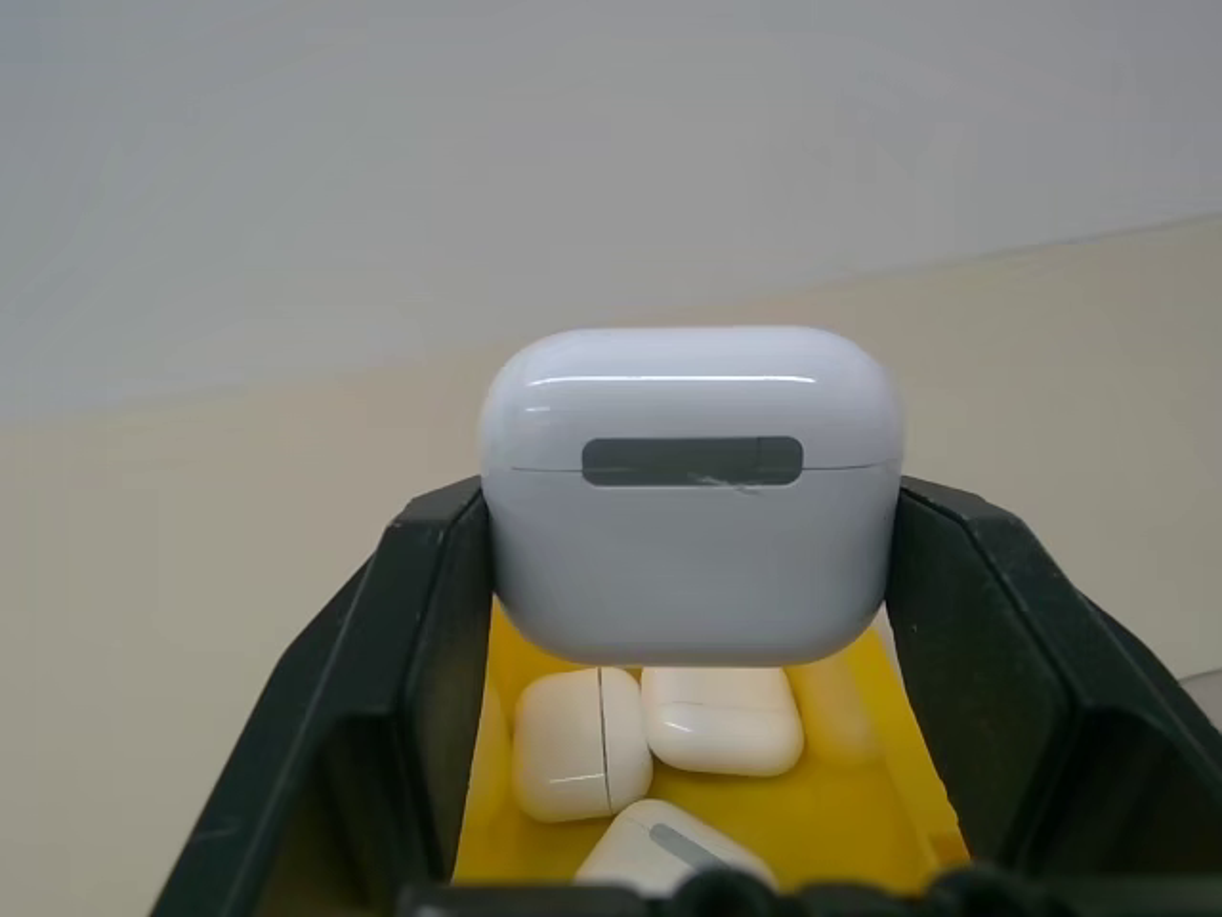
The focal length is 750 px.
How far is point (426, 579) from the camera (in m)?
0.071
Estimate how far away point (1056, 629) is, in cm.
6.2
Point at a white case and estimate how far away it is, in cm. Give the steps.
Pixel: (694, 482)
Edge pixels: (485, 496), (896, 496)
Span in pixels = 896 - 485 = 411 px
Physical span ~ 4.7 cm
Distance = focal length * physical span / span in pixels = 750 * 4.7 / 411 = 8.6 cm
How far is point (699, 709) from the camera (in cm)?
22.1
